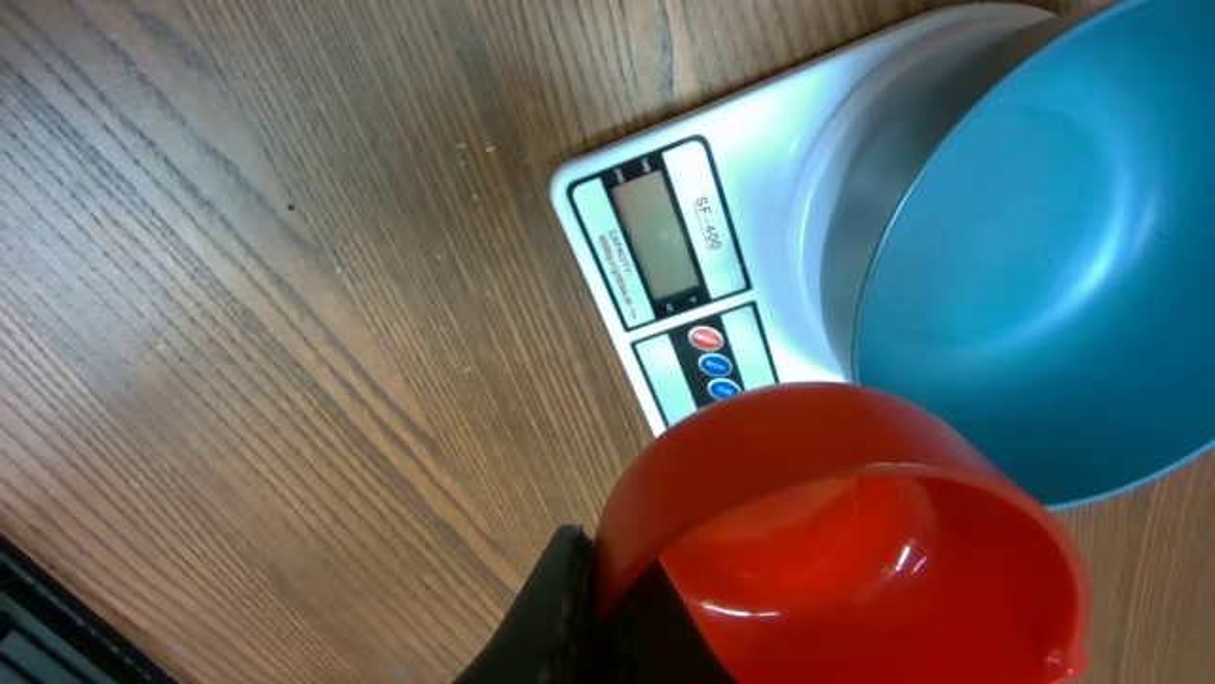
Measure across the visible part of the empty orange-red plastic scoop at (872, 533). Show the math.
True size ≈ 6.2 cm
Endpoints: (597, 533), (1065, 533)
Apparent size = 1065 - 597 = 468 px
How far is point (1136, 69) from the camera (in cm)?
19.6
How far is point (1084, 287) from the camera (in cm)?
24.4
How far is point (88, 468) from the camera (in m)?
0.278
